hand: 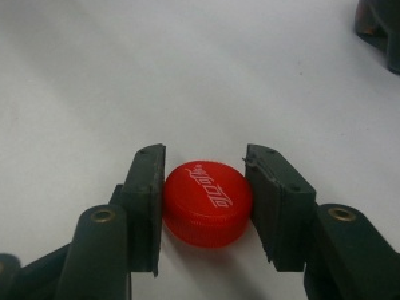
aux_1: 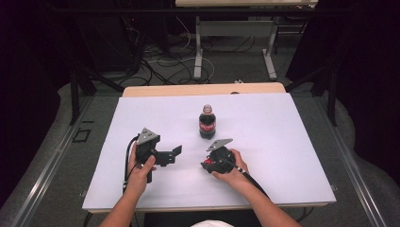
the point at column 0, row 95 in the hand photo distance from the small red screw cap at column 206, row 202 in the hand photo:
4.7 inches.
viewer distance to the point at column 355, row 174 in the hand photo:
4.6 inches.
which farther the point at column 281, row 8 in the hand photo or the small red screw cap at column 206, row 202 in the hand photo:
The point at column 281, row 8 in the hand photo.
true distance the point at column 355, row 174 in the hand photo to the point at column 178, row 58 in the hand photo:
3.6 inches.
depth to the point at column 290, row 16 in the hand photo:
6.0 inches.
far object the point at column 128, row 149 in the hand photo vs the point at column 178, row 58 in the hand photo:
The point at column 178, row 58 in the hand photo.
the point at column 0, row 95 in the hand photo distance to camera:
5.2 inches.
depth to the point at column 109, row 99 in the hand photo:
5.2 inches.
